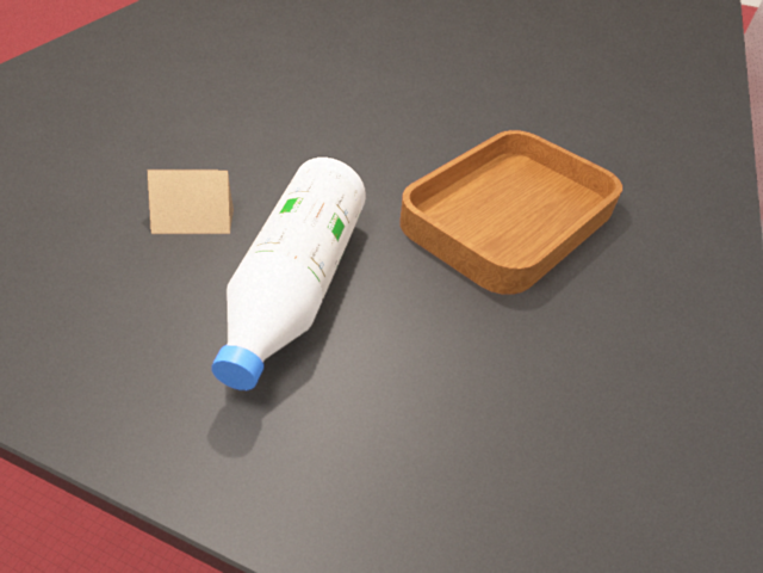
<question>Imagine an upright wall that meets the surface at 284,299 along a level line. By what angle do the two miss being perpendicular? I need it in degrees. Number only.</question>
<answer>43</answer>
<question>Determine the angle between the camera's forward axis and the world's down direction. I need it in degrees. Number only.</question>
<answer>44</answer>
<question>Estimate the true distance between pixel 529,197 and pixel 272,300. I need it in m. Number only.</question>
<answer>0.302</answer>
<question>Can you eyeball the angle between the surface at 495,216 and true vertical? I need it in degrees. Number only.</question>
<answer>90</answer>
